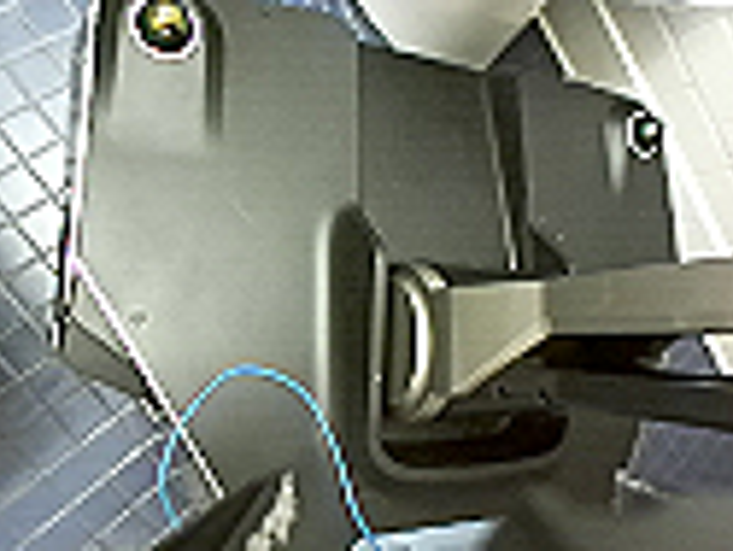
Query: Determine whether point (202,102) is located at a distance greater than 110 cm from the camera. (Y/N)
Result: N
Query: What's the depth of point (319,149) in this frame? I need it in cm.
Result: 45.7 cm
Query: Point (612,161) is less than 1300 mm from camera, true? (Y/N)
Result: Y
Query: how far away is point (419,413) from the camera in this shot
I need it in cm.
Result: 38.1 cm
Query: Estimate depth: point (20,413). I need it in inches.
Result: 22.8 in
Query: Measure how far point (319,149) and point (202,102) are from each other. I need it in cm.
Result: 10.2 cm
